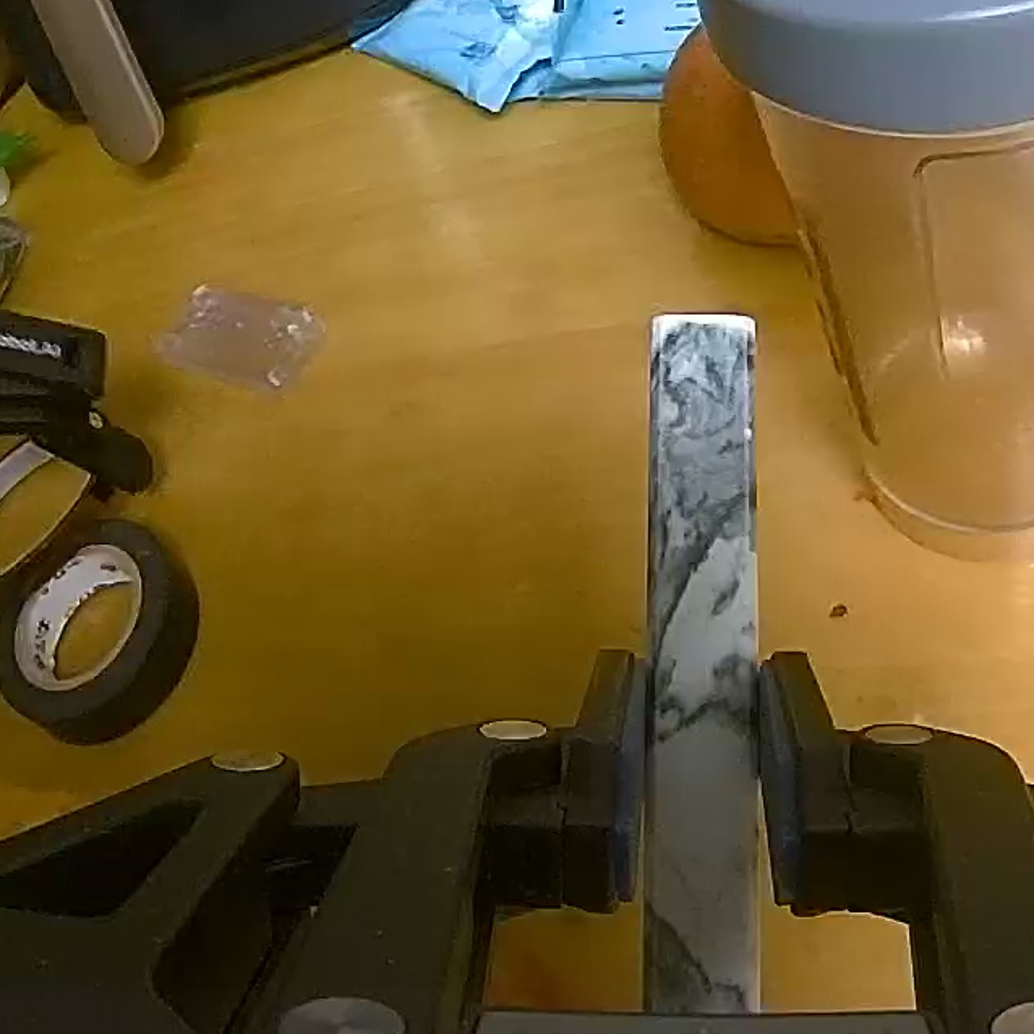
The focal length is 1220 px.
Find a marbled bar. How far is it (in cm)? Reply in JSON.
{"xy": [702, 563], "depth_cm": 14.2}
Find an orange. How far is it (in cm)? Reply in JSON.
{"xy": [718, 174], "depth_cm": 37.0}
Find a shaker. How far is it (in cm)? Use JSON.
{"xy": [961, 174], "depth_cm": 20.1}
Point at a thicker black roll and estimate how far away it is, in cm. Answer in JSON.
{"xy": [98, 628], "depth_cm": 36.1}
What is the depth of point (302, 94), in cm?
53.3
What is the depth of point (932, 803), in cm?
8.6
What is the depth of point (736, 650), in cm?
13.5
